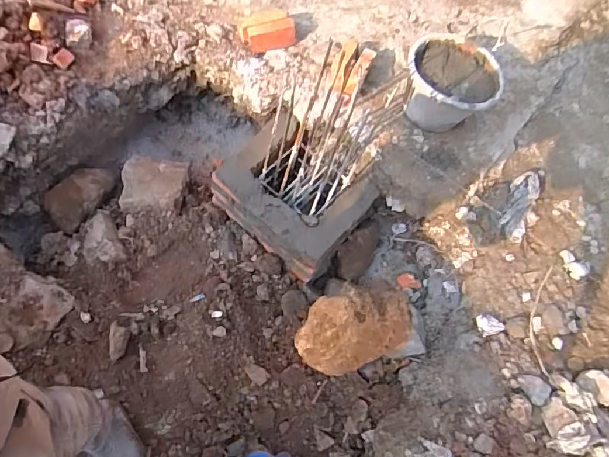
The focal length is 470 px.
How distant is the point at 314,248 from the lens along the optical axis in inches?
51.64

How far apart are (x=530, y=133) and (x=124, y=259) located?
4.163 ft

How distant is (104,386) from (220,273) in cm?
42.1

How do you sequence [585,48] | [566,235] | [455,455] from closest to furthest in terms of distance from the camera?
[455,455] → [566,235] → [585,48]

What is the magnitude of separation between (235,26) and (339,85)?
387mm

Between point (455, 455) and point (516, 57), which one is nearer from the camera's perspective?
point (455, 455)

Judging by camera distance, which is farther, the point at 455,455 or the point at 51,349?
the point at 51,349

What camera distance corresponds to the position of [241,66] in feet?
4.815

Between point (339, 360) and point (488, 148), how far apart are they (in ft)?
2.820

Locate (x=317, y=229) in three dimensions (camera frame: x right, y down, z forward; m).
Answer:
(0.037, 0.002, 1.325)

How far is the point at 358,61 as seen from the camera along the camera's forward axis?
136.8cm

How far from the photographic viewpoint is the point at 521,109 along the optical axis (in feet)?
4.680

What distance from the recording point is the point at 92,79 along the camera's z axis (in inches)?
54.60

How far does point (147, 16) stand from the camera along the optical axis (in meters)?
1.492

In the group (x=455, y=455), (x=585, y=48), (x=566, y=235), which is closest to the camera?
(x=455, y=455)

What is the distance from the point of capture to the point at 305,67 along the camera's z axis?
1433mm

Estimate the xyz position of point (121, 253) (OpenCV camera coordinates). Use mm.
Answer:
(-536, 73, 1377)

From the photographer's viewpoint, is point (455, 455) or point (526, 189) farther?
point (526, 189)

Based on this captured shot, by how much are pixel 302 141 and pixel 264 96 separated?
18.2cm

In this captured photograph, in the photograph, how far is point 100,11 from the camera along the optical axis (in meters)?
1.496

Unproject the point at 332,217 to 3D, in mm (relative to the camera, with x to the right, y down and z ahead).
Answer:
(79, -31, 1348)

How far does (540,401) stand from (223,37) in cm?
135.2

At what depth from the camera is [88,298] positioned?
1303 mm
